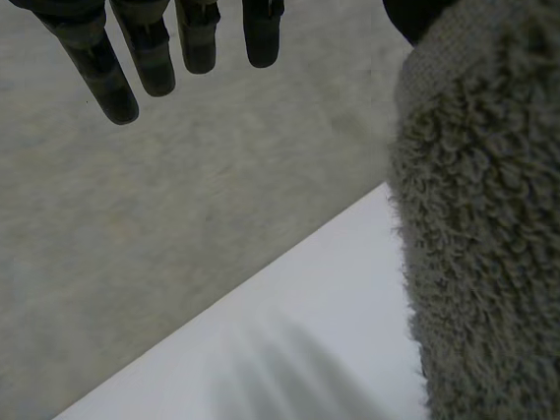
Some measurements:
Prompt: Camera distance of the point at 227,46? Tell me briefly.
Response: Seen from the camera, the point at 227,46 lies at a depth of 49.5 cm.

Prompt: distance camera the point at 307,88
Tell me briefly.
Response: The point at 307,88 sits 53.8 cm from the camera.

Prompt: camera to the point at 375,136 longer than camera to the point at 150,347?
Response: yep

